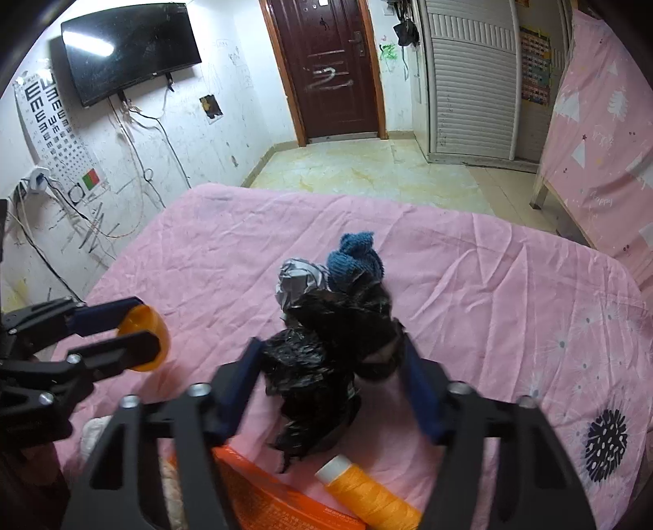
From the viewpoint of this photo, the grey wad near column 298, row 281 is 12.2cm away.
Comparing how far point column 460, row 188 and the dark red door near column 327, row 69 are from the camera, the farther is the dark red door near column 327, row 69.
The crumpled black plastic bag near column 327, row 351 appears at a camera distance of 9.6cm.
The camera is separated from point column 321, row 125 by 216.9cm.
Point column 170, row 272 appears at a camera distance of 20.0cm.
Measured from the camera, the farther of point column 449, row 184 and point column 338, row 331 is point column 449, row 184.
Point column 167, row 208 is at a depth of 29.5cm.
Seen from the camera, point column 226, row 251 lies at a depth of 20.2cm.
